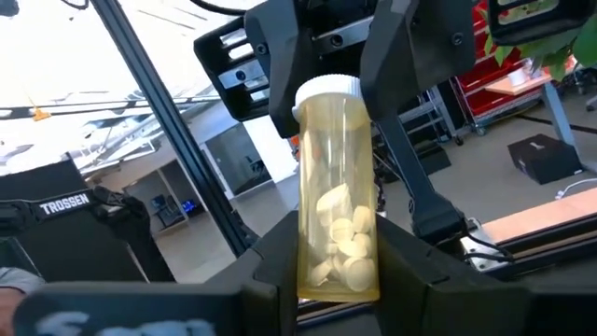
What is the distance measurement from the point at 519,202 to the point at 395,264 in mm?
2679

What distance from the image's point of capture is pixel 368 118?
103 millimetres

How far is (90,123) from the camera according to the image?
4231 mm

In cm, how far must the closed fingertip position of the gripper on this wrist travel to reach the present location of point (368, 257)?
2.8

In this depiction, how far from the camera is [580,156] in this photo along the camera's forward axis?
231.3 cm

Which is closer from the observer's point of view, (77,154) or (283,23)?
(283,23)

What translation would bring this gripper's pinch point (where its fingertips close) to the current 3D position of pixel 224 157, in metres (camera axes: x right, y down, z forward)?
(-1.194, -0.206, 4.616)

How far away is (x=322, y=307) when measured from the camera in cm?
64.8

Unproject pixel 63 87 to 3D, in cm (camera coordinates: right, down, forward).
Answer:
(-255.4, -88.7, 322.2)

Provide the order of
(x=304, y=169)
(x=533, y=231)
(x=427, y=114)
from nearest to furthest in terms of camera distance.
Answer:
(x=304, y=169)
(x=533, y=231)
(x=427, y=114)

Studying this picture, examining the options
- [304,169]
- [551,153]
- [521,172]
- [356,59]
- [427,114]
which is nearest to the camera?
[304,169]

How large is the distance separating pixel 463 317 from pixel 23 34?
3460 millimetres

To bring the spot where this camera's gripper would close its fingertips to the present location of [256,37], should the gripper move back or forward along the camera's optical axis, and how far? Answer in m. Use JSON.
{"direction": "forward", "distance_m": 0.051}

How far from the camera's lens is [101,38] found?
2851mm

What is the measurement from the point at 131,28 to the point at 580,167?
2.921 meters

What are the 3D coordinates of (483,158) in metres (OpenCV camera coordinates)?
(1.961, -0.118, 3.186)

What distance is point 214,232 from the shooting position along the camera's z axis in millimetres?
4649

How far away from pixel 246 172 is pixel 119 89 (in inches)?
80.63

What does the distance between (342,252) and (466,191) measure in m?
3.039

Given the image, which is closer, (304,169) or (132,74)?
(304,169)

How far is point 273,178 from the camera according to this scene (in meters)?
4.861

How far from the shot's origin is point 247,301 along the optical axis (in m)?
0.039

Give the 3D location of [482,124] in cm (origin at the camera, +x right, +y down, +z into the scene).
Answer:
(234.1, -57.1, 382.2)

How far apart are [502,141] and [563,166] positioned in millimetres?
1193

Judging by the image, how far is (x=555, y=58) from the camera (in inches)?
12.40

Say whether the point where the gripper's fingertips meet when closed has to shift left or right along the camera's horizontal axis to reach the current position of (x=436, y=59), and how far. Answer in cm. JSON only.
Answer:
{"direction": "right", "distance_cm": 5.2}
